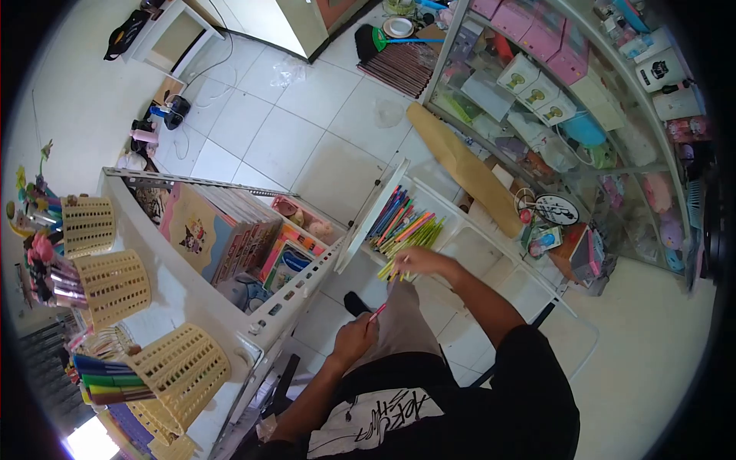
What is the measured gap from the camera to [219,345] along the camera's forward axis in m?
0.184

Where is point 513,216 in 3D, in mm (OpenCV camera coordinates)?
(807, -48, 1083)

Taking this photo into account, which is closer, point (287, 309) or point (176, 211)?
point (287, 309)

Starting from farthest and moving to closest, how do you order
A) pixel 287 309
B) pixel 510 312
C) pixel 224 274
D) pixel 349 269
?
pixel 349 269
pixel 224 274
pixel 510 312
pixel 287 309

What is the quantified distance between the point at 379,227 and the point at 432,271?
1.033 ft

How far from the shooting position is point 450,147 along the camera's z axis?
1.079 meters

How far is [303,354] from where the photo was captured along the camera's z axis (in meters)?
1.379

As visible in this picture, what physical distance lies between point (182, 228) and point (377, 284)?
1186mm

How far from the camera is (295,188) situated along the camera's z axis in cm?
124.8

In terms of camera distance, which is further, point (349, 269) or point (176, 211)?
point (349, 269)

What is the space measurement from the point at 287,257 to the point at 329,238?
18.45 inches

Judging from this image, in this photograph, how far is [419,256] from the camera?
1.846 feet

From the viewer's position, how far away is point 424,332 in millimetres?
600

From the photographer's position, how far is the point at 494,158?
3.701ft

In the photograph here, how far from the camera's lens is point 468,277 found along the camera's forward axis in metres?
0.470

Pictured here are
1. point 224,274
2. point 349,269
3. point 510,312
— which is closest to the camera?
point 510,312

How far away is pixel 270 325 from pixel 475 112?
45.65 inches

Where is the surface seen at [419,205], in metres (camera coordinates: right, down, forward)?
(0.194, -0.066, 0.795)

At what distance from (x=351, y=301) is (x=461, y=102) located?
1.170 metres

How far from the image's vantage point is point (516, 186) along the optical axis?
1087mm

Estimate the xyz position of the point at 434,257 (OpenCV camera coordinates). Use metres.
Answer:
(0.171, 0.078, 0.542)

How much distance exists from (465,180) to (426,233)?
0.463 meters
